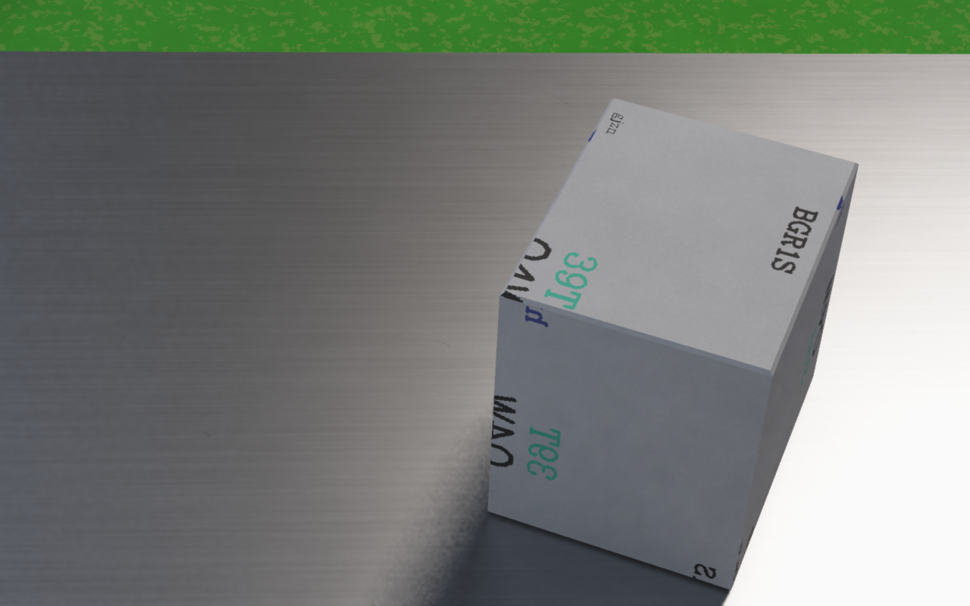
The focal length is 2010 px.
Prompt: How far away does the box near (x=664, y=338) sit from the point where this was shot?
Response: 411mm

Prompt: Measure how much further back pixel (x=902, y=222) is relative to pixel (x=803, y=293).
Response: 125mm

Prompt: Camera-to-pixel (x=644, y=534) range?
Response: 452mm

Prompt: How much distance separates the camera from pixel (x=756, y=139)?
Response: 459mm

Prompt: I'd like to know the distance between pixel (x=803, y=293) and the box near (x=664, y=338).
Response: 34mm

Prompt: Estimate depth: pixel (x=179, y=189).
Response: 547mm

